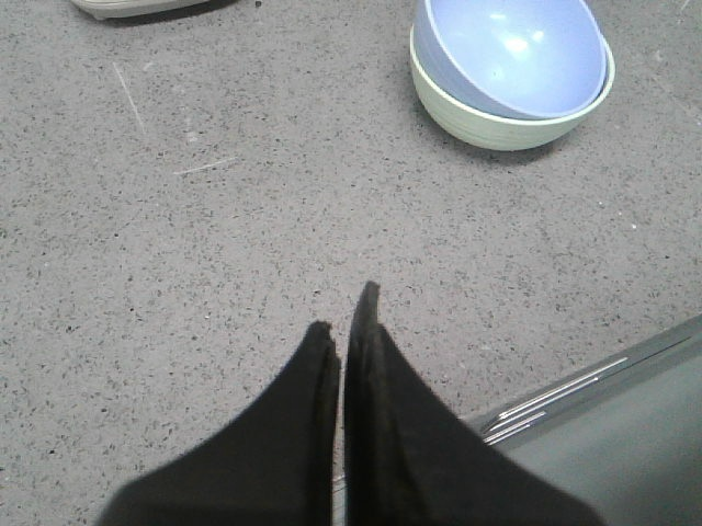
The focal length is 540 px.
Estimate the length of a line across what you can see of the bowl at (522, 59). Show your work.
Actual size ≈ 12.6 cm
Edges: (419, 59), (606, 59)
Size in pixels = 606 − 419 = 187 px
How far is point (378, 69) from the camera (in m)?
0.418
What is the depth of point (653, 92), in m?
0.420
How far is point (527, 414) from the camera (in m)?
0.285
